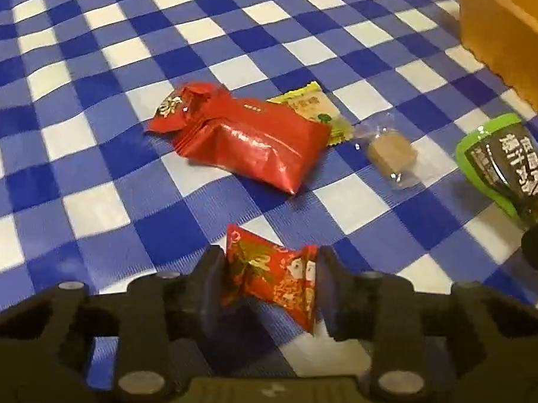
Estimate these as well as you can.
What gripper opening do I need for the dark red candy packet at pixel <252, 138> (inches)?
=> About 1.5 in
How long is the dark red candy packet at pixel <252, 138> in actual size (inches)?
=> About 2.5 in
